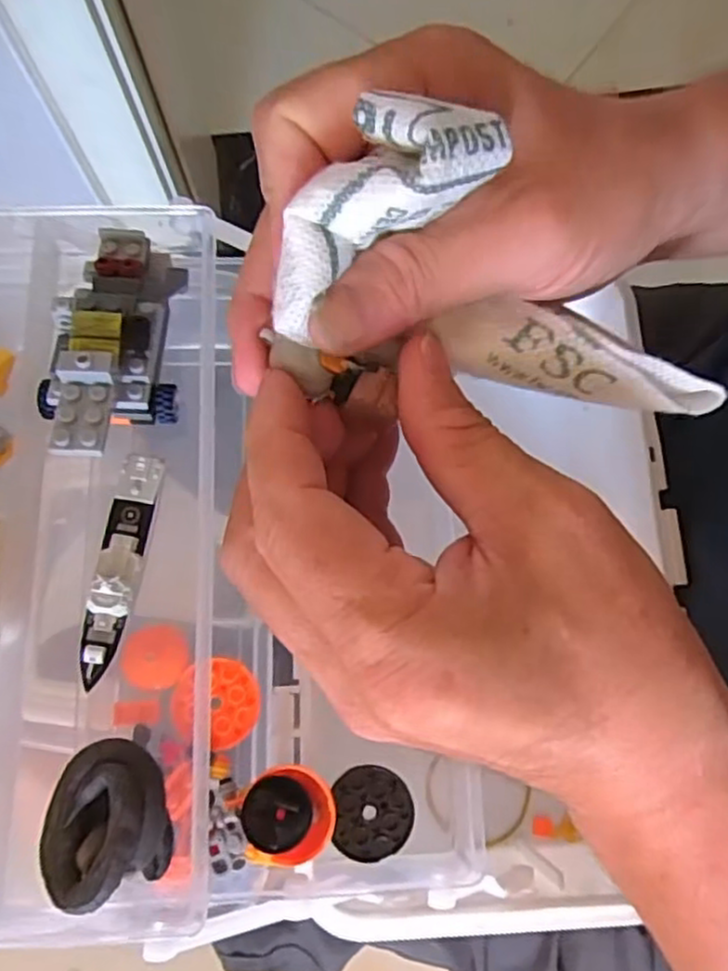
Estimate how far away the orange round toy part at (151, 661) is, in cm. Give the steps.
Opposite edges: (121, 657), (189, 657)
True size ≈ 2.5 cm
Apparent size = 189 - 121 = 68 px
Focal length ≈ 700 px
Distance from the camera = focal length × true size / apparent size = 700 × 2.5 / 68 = 25.7 cm
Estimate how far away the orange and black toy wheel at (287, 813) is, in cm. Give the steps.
Opposite edges: (287, 766), (287, 867)
True size ≈ 3.4 cm
Apparent size = 867 - 766 = 101 px
Distance from the camera = focal length × true size / apparent size = 700 × 3.4 / 101 = 23.6 cm
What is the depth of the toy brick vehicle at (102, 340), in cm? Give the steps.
Opposite edges: (119, 228), (101, 453)
True size ≈ 7.6 cm
Apparent size = √((119 - 101)² + (453 - 228)²) = 226 px
Distance from the camera = focal length × true size / apparent size = 700 × 7.6 / 226 = 23.5 cm
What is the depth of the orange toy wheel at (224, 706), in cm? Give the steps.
Opposite edges: (216, 656), (216, 752)
True size ≈ 3.4 cm
Apparent size = 752 - 656 = 96 px
Distance from the camera = focal length × true size / apparent size = 700 × 3.4 / 96 = 24.8 cm
